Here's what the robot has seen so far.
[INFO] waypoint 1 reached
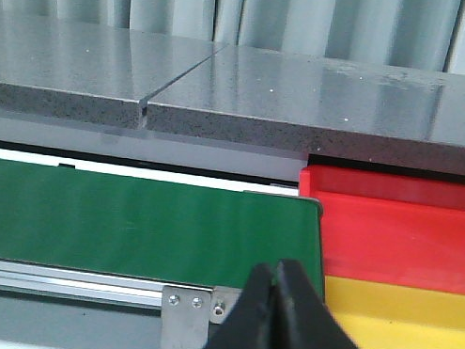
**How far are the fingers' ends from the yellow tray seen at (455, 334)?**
Around 333 millimetres.

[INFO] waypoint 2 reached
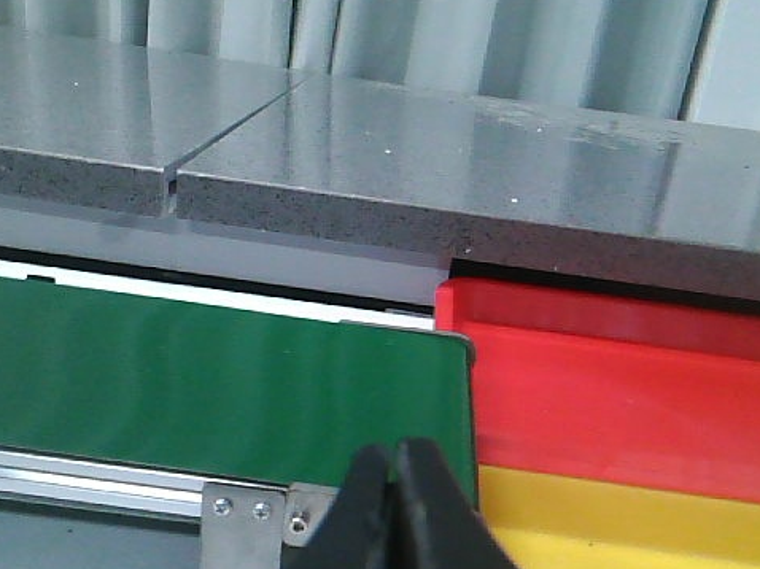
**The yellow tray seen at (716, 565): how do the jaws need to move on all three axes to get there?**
Right: 157 millimetres / down: 196 millimetres / forward: 224 millimetres.

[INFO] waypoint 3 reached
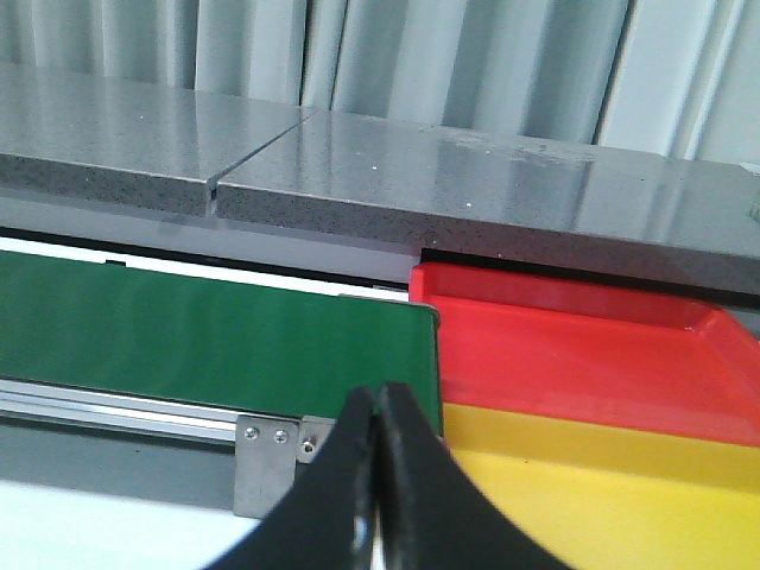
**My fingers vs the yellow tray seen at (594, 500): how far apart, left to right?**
Right: 133 millimetres.

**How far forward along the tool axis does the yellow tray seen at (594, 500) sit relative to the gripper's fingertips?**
Around 201 millimetres.

